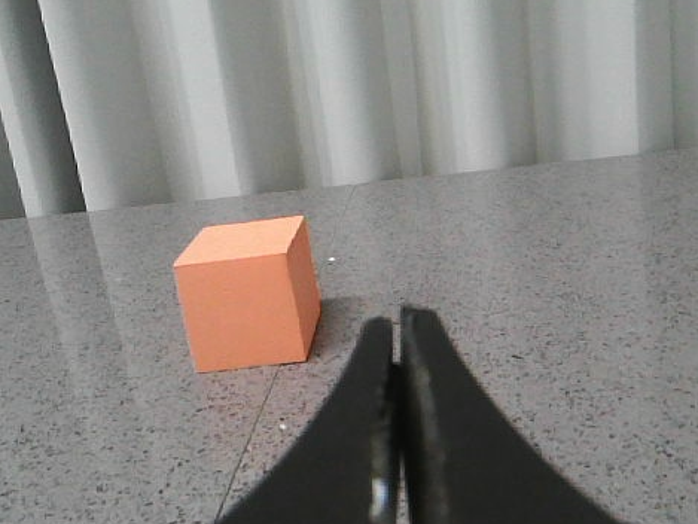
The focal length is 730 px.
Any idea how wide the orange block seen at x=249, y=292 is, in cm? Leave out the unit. 8.0
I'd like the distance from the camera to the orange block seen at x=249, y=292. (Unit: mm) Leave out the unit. 382
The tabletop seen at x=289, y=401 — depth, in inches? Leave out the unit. 13.9
